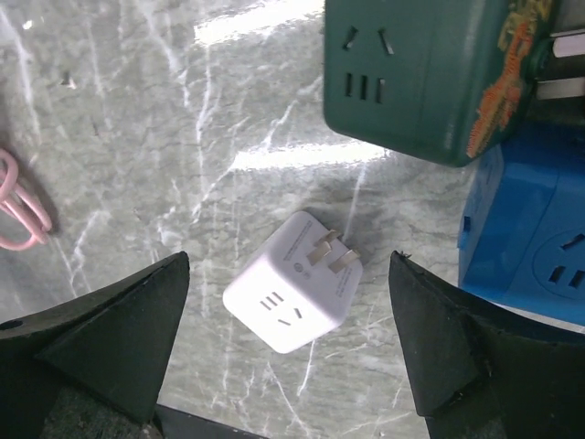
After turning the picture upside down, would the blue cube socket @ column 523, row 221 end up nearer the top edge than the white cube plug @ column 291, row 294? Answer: No
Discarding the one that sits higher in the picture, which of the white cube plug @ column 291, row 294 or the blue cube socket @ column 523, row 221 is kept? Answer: The white cube plug
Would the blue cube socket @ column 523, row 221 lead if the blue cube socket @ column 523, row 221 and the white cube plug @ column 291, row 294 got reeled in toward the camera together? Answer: Yes
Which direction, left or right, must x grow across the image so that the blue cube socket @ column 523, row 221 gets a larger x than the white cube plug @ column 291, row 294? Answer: Right
